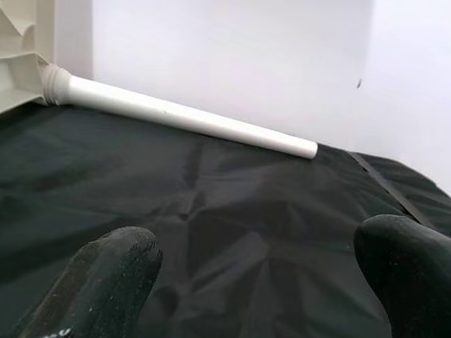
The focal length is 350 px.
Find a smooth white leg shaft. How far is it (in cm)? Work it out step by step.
Pixel: (65, 88)
Edge pixels: (44, 82), (294, 155)
Size in the image = √((294 - 44)² + (155 - 82)²) = 260 px
Actual size ≈ 36.1 cm
Depth = focal length · actual size / size in the image = 350 · 36.1 / 260 = 48.6 cm
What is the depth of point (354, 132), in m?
0.626
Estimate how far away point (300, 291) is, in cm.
24.7
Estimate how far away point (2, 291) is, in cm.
18.2
